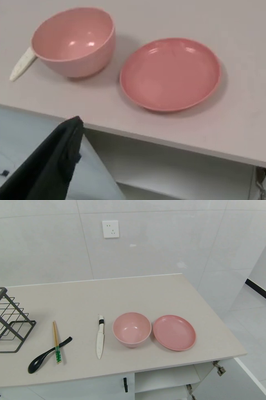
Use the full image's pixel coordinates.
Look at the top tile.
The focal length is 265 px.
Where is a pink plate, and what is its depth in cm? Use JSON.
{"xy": [169, 73], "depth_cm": 47.1}
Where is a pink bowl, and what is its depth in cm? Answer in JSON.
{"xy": [72, 41], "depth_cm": 50.8}
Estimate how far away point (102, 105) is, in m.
0.44
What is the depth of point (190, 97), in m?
0.43
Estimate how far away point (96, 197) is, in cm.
102.1
